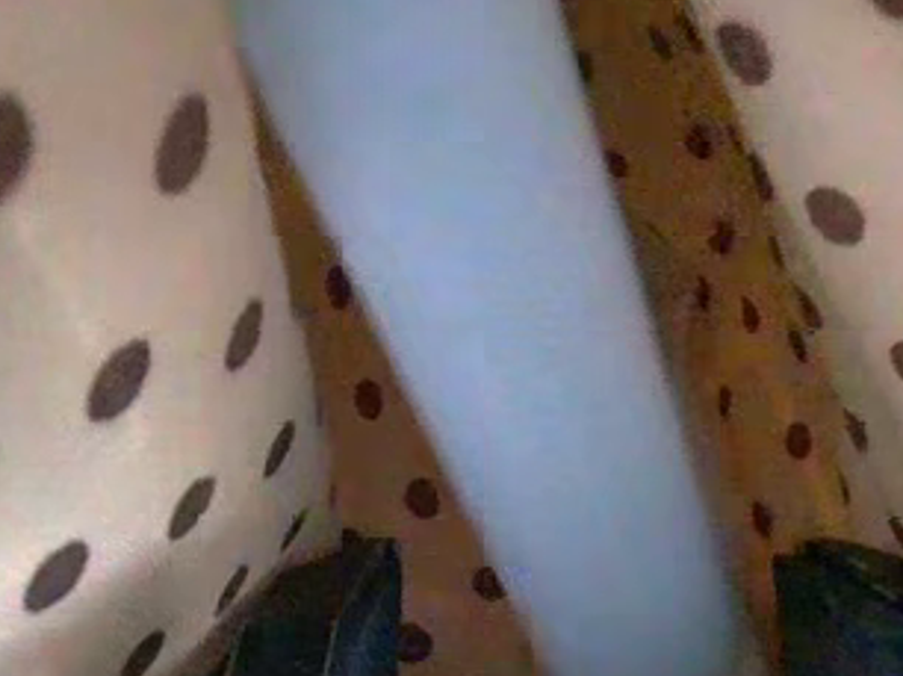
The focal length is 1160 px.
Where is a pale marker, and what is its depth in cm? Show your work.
Location: (452, 208)
Opposite edges: (346, 269), (612, 190)
Size in the image = √((612 - 346)² + (269 - 190)²) = 277 px
Real size ≈ 1.7 cm
Distance = focal length · real size / size in the image = 1160 · 1.7 / 277 = 7.1 cm
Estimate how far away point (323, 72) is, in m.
0.063
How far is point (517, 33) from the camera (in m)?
0.061
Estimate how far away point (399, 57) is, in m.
0.062
